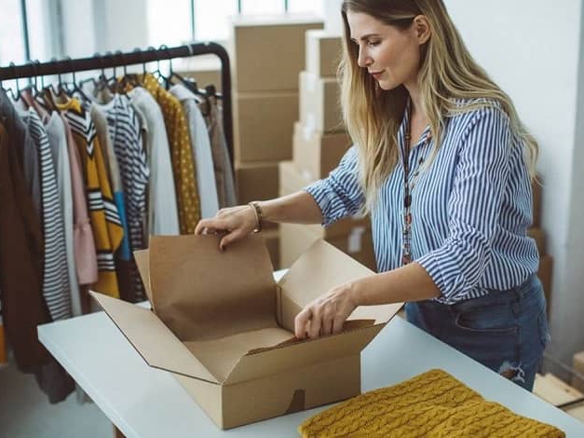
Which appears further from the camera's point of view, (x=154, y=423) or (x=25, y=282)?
(x=25, y=282)

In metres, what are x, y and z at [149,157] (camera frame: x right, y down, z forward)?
(-0.38, -0.16, 2.43)

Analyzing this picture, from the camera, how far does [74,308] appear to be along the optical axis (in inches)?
92.7

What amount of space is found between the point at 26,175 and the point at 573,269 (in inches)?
74.4

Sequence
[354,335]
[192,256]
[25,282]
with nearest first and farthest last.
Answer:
1. [354,335]
2. [192,256]
3. [25,282]

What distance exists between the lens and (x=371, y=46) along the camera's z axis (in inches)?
67.4

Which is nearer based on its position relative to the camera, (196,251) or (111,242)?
(196,251)

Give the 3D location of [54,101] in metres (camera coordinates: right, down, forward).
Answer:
(-0.62, -0.31, 2.39)

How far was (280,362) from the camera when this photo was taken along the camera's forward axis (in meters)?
1.44

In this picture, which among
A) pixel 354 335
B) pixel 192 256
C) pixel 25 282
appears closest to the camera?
pixel 354 335

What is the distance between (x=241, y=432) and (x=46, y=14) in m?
2.76

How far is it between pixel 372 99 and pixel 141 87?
2.78 ft

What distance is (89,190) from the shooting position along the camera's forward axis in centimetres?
233

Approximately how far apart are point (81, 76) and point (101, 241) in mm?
1634

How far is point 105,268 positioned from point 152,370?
724 mm

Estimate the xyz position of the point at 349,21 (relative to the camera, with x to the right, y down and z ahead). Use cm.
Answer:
(11, -37, 172)

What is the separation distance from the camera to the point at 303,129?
3.29m

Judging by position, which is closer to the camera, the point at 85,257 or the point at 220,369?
the point at 220,369

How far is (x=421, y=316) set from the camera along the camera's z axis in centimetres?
188

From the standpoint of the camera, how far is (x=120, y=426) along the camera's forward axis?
60.6 inches

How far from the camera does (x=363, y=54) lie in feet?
5.65

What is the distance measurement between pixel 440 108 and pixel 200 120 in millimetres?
936

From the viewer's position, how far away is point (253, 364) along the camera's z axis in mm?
1409
